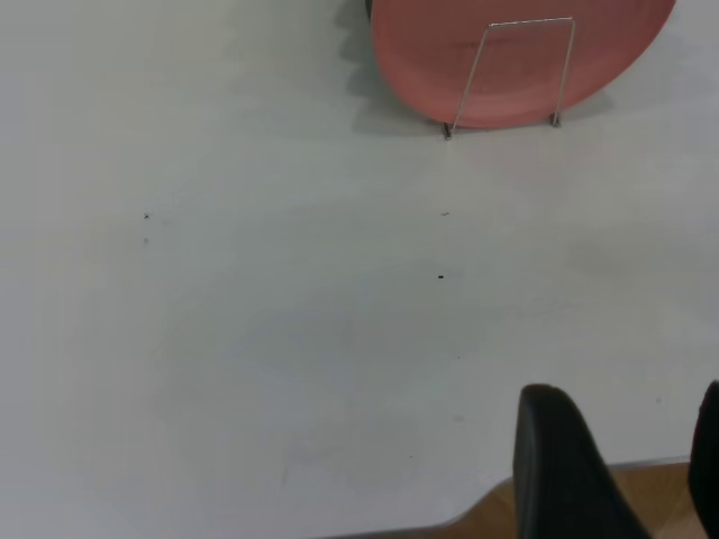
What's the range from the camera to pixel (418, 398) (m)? about 0.436 metres
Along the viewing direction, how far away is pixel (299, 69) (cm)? about 58.8 centimetres
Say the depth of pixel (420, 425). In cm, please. about 42.8 centimetres
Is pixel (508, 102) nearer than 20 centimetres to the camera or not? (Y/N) N
